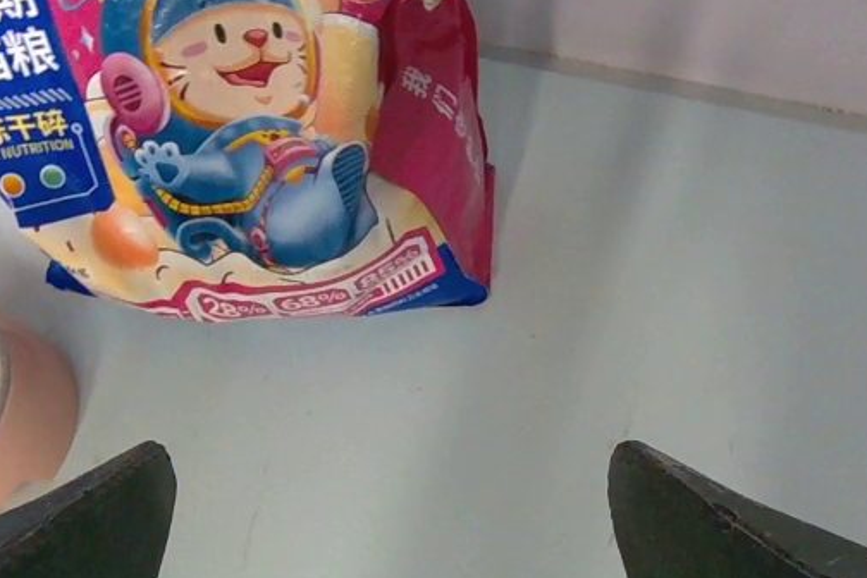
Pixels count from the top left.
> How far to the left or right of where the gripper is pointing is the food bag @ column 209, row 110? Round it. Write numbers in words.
Three inches to the left
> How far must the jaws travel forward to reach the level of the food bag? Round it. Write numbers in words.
Nine inches
